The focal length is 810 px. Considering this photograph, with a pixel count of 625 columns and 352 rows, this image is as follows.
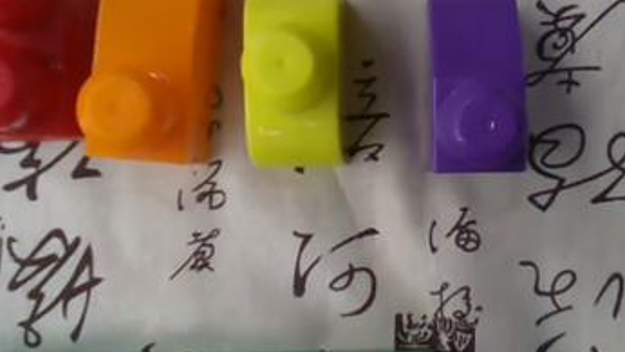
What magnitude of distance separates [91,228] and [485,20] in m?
0.158

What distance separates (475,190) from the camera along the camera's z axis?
0.293 meters

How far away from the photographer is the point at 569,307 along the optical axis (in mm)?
291

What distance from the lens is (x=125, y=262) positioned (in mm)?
305

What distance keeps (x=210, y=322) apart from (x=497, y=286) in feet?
0.344

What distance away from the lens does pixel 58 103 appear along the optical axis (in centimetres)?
26.7

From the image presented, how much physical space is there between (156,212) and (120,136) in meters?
0.060

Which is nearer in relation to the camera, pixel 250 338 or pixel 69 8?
pixel 69 8

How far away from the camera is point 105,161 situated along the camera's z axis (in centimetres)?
30.6

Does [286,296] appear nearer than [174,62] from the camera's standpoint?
No

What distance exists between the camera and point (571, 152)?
11.44 inches

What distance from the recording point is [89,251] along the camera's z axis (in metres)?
0.306

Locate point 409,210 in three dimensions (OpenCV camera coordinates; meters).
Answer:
(0.035, 0.013, 0.295)

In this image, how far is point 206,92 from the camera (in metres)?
0.290

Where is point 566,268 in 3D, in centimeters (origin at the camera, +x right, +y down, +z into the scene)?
(9.3, 3.4, 29.1)

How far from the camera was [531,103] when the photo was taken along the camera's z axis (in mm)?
292

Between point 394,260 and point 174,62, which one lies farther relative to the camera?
point 394,260

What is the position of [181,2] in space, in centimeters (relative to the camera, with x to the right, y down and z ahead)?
(-4.1, -5.6, 26.8)

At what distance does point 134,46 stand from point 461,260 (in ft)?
0.439

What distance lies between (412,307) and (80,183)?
0.128 m

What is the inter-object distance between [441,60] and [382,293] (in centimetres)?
8.8
